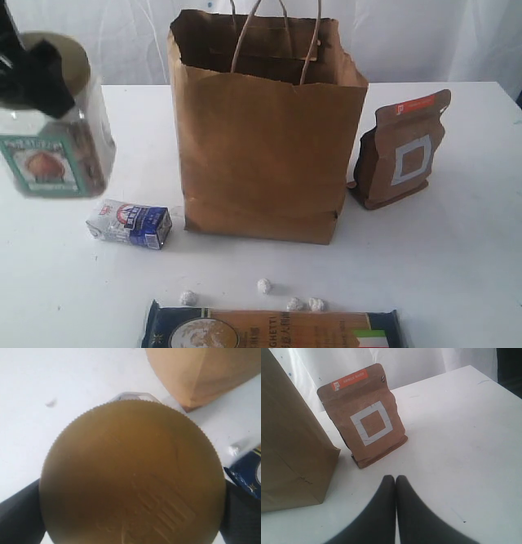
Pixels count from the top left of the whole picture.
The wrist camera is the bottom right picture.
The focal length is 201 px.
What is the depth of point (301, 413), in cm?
38.3
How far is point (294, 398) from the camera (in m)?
0.38
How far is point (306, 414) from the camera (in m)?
0.40
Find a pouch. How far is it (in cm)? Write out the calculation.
Pixel: (365, 417)
Endpoints: (337, 429), (396, 404)
Apparent size = √((396 − 337)² + (429 − 404)²) = 64 px
Real size ≈ 12.7 cm
Depth = focal length × real size / apparent size = 201 × 12.7 / 64 = 39.9 cm
